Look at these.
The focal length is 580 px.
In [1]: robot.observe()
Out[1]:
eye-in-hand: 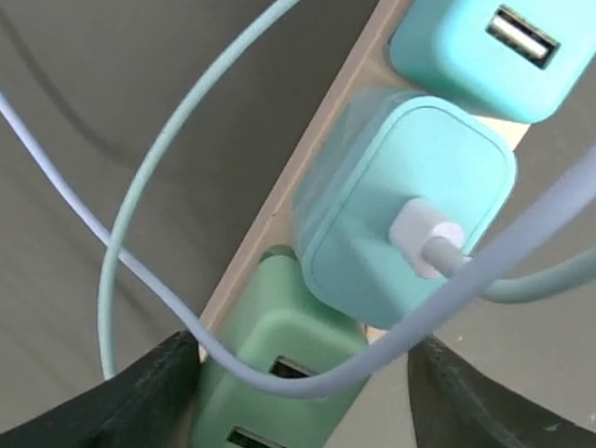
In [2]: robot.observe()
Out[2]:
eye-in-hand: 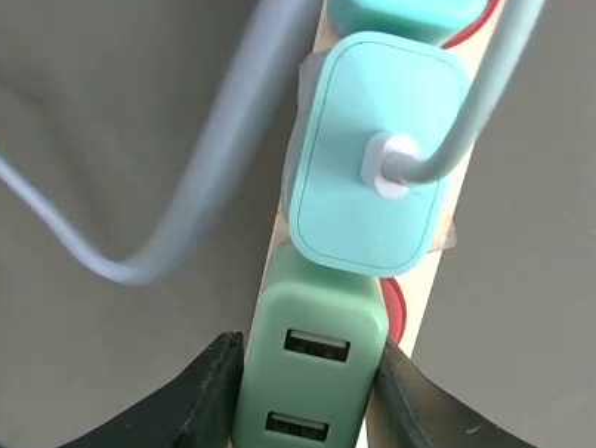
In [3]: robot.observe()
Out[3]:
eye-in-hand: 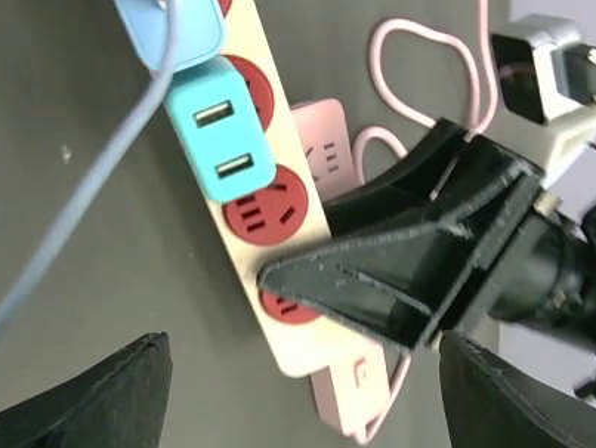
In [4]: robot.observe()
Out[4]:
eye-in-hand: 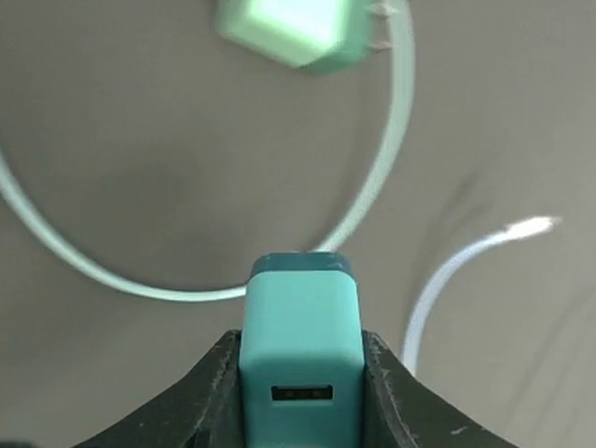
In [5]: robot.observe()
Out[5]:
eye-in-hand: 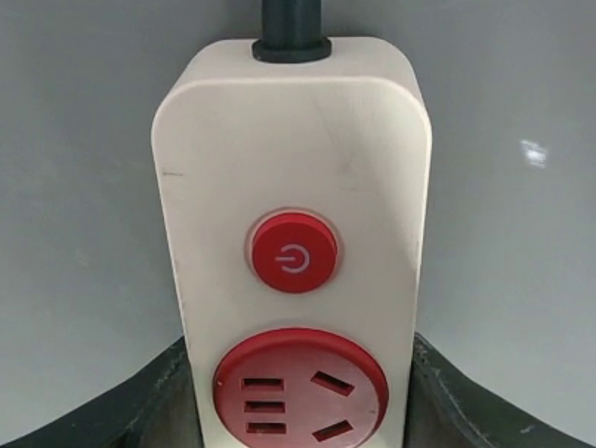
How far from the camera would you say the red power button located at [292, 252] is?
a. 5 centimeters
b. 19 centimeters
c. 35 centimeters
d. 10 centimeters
d. 10 centimeters
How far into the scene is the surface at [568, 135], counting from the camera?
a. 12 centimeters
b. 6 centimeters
a. 12 centimeters
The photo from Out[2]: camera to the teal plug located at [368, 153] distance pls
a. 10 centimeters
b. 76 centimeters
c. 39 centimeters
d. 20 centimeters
a. 10 centimeters
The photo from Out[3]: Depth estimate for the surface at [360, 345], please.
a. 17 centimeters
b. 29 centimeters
b. 29 centimeters
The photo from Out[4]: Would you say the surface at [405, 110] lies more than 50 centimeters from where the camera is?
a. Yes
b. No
b. No
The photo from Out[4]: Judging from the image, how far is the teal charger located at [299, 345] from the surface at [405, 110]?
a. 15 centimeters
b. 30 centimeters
a. 15 centimeters
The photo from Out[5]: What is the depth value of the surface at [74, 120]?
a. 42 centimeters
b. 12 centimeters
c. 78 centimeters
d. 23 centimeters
b. 12 centimeters
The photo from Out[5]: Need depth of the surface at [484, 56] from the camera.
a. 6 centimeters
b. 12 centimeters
b. 12 centimeters
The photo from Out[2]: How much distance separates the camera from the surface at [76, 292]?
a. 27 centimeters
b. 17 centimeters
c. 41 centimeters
b. 17 centimeters
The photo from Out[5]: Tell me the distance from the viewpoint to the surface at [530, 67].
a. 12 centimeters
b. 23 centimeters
a. 12 centimeters
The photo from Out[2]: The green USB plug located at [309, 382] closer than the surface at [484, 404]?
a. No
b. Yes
b. Yes
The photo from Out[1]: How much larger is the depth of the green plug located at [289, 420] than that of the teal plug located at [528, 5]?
2 centimeters
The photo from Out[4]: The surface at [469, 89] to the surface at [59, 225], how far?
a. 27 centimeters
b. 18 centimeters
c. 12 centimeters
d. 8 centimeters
b. 18 centimeters
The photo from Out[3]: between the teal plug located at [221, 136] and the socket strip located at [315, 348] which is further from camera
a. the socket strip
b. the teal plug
a. the socket strip
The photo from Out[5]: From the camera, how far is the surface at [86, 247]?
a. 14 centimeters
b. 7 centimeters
a. 14 centimeters
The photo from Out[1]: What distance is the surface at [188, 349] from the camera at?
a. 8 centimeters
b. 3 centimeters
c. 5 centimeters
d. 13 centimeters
d. 13 centimeters
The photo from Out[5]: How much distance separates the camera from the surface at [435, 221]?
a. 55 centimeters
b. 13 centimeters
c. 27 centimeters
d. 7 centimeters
b. 13 centimeters
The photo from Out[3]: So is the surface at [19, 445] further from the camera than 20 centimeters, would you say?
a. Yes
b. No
b. No
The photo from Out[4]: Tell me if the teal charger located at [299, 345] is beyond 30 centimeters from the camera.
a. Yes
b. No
b. No
